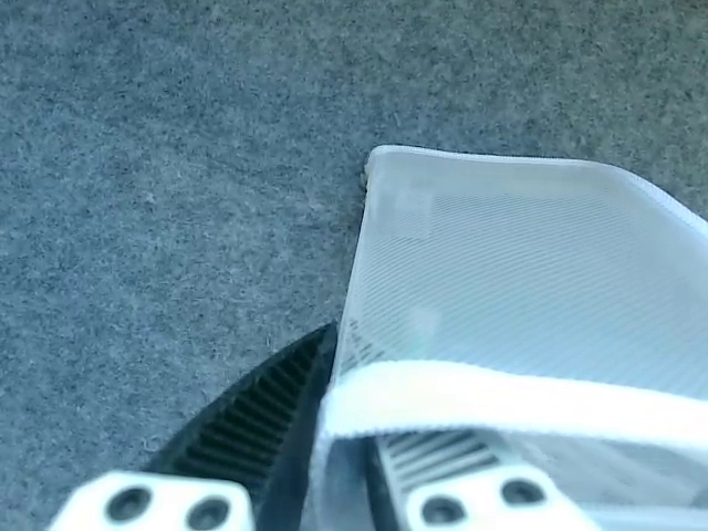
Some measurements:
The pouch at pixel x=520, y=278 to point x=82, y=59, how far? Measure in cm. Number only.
26.2
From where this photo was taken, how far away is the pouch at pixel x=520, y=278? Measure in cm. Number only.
24.3
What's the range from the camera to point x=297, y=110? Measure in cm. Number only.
27.6
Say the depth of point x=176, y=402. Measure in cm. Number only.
26.6
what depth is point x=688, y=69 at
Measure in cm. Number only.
27.7
